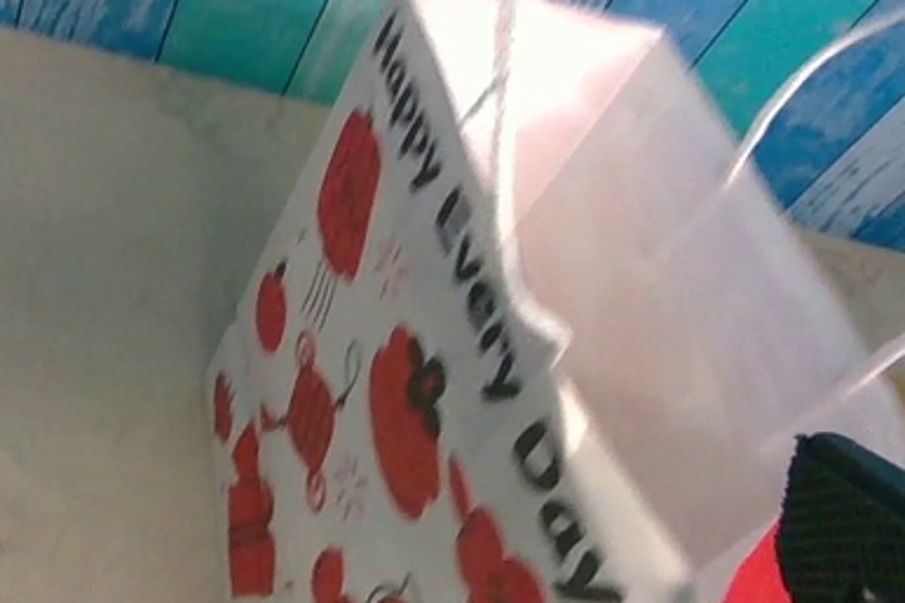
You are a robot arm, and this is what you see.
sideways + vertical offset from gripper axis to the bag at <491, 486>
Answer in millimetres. right by 35, down by 103
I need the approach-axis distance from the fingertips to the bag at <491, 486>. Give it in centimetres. 10.0
